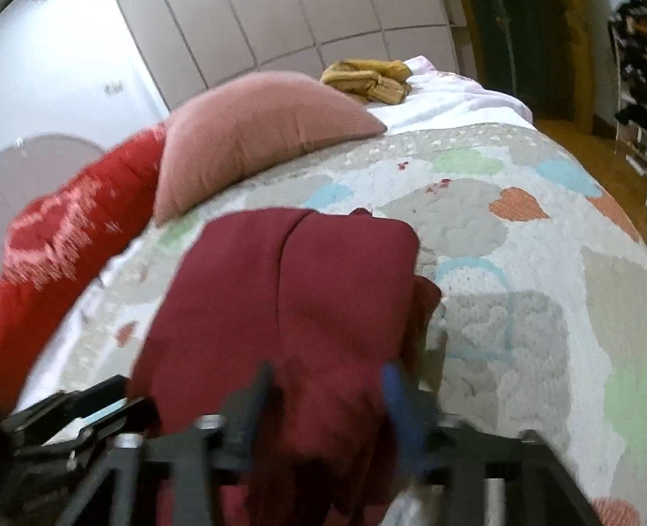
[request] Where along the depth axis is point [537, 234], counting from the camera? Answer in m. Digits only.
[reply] 0.194
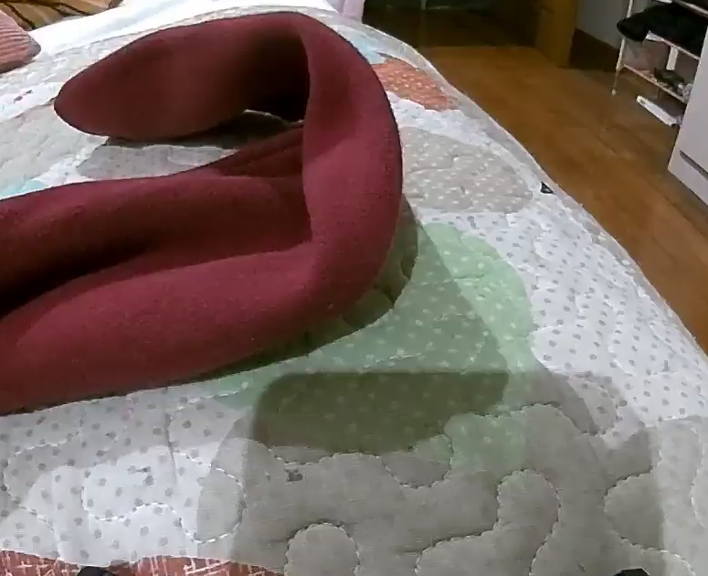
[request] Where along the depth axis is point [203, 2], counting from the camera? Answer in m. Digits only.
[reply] 0.553
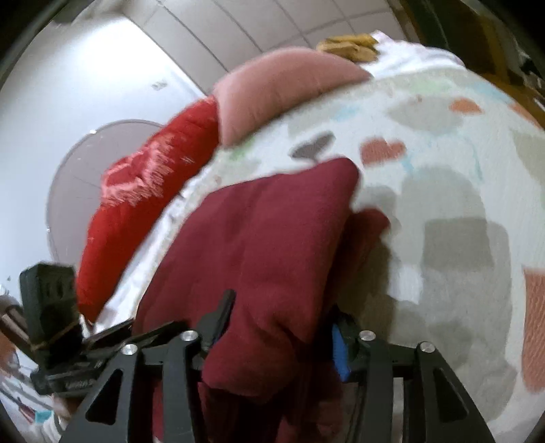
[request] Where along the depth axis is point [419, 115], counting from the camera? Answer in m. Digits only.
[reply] 0.198
